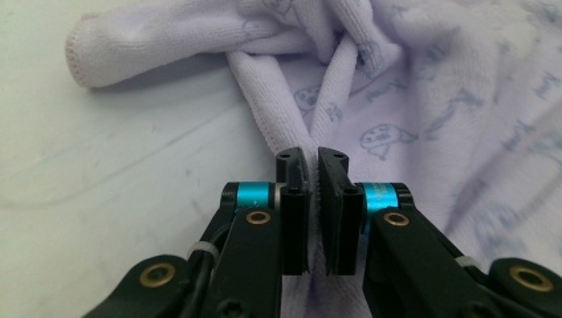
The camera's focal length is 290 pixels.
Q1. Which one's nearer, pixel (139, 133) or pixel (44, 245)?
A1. pixel (44, 245)

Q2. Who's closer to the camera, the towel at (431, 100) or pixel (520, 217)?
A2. pixel (520, 217)

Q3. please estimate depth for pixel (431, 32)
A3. about 157 mm

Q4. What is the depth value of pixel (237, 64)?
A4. about 148 mm

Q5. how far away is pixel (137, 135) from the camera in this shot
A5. about 136 mm

